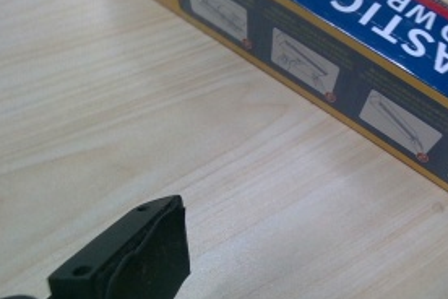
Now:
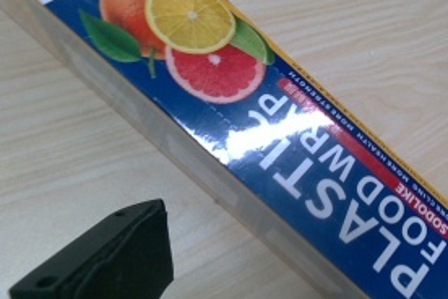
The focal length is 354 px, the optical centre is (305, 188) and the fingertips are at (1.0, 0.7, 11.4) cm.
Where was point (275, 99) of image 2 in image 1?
out of view
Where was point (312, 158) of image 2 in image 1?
[400, 15]
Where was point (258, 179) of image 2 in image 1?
[361, 31]
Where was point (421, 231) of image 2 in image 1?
out of view
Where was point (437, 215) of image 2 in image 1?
out of view
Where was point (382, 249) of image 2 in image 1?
out of view
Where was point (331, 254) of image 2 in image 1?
[431, 81]
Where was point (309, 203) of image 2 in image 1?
[404, 46]
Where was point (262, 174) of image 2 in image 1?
[363, 28]
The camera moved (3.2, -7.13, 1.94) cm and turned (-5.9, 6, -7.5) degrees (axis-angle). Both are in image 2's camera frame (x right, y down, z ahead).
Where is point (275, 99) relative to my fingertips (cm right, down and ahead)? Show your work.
Same point in image 1: out of view, so can't triangulate
Depth ≈ 12.1 cm
Right of the camera = (x - centre x) · depth / focal length = (275 - 305) · 12.1 / 354 = -1.0 cm
Down from the camera = (y - centre y) · depth / focal length = (99 - 188) · 12.1 / 354 = -3.0 cm
Offset = (right, down, depth) - fingertips = (-1.0, -3.0, 12.1) - (1.0, 0.7, 11.4) = (-2.0, -3.7, 0.7) cm
Would the fingertips close on that exact spot? no
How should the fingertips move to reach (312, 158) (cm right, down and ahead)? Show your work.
Same point in image 1: (400, 15)
Lens distortion: small
Corrected for the turn = (400, 15) rotated by (5.9, -6, 7.5) degrees = (390, -15)
Parallax in y = -15 - 158 = -173 px
Pixels from centre = -15 - 188 = -203 px
Depth = (focal length · move down - pixels from centre · move ahead) / parallax = (354 · (-7.13) - (-203) · 1.94) / (-173) = (-2524.02 - (-393.82)) / (-173) = -2130.2 / (-173) = 12.3 cm
Right of the camera = (x - centre x) · depth / focal length = (312 - 305) · 12.3 / 354 = 0.2 cm
Down from the camera = (y - centre y) · depth / focal length = (158 - 188) · 12.3 / 354 = -1.0 cm
Offset = (right, down, depth) - fingertips = (0.2, -1.0, 12.3) - (1.0, 0.7, 11.4) = (-0.8, -1.7, 0.9) cm
Would the fingertips close on that exact spot? maybe
